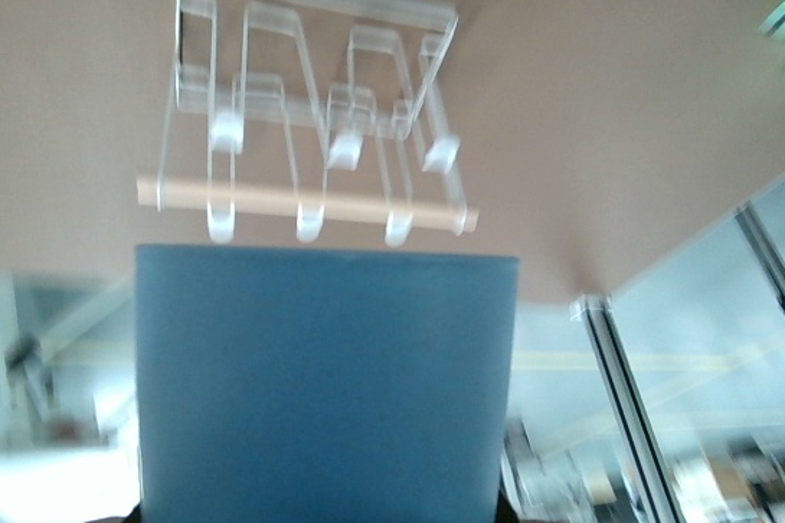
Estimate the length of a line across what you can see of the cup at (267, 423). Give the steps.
Real size ≈ 6.2 cm
Endpoints: (140, 423), (501, 423)
Apparent size = 501 − 140 = 361 px
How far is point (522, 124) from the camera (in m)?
0.61
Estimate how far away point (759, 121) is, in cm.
64.9
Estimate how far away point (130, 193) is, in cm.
62.7
